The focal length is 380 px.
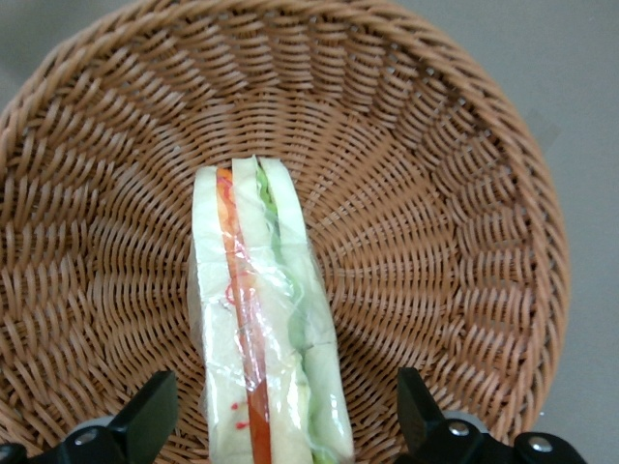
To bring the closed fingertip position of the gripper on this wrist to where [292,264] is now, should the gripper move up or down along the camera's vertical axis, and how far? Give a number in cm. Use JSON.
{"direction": "up", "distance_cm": 4.1}

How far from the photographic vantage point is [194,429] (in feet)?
0.732

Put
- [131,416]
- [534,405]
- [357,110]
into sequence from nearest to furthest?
[131,416], [534,405], [357,110]

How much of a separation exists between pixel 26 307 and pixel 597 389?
0.342 meters

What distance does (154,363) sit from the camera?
0.222 m

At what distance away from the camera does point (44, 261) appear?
0.203 meters

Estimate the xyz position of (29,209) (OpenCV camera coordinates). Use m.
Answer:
(-0.145, -0.015, 0.191)

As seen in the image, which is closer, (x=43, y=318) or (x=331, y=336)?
(x=331, y=336)

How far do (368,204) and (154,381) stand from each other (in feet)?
0.465

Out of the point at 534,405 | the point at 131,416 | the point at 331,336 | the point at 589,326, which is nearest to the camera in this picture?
the point at 131,416

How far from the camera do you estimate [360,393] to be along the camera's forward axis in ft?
0.734

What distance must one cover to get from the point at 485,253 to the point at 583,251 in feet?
0.274

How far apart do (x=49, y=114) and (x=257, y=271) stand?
13.0 cm

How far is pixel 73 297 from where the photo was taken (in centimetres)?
21.6

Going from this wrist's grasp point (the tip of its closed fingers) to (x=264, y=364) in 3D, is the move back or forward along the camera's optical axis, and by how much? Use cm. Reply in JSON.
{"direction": "back", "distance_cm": 3.3}

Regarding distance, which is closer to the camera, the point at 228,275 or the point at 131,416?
the point at 131,416

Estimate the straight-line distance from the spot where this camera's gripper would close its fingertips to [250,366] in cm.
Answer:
3.5

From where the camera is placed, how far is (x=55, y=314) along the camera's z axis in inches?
8.10

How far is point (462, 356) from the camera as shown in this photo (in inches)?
8.32

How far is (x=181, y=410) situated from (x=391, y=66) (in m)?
0.226

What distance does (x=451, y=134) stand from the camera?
0.638 ft

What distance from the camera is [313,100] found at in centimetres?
21.8

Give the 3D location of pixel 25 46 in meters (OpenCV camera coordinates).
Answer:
(-0.173, -0.115, 0.227)

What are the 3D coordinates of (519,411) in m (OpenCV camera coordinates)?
(0.102, 0.085, 0.183)

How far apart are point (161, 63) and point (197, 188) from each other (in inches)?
2.69

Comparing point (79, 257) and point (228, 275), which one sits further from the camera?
point (79, 257)

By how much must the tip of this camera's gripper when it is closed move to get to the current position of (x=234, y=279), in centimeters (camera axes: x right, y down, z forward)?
(-1.9, -3.6, -1.3)
